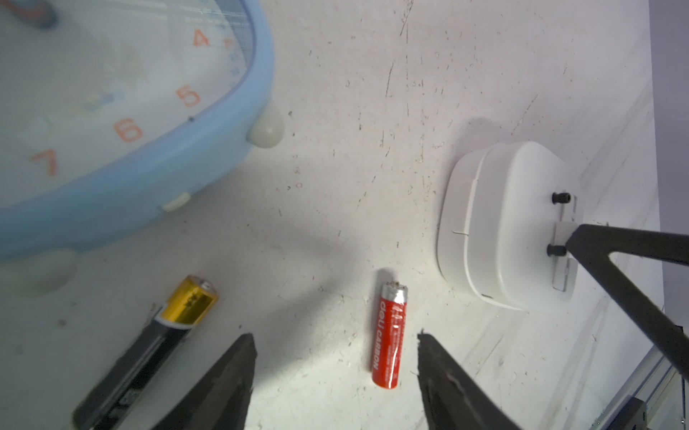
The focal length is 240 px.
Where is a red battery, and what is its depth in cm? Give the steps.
Pixel: (390, 335)
Edge pixels: (375, 333), (403, 336)
Apparent size = sqrt((403 - 375)^2 + (336 - 333)^2) = 28 px
True size ≈ 1.5 cm
Depth = focal length * true size / apparent size = 240 * 1.5 / 28 = 12.9 cm
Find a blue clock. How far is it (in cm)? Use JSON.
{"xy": [149, 178], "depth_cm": 5.2}
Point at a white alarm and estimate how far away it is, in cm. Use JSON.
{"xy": [503, 231], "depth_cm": 12.1}
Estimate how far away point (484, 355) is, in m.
0.177
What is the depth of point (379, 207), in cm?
13.5
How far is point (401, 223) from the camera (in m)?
0.142
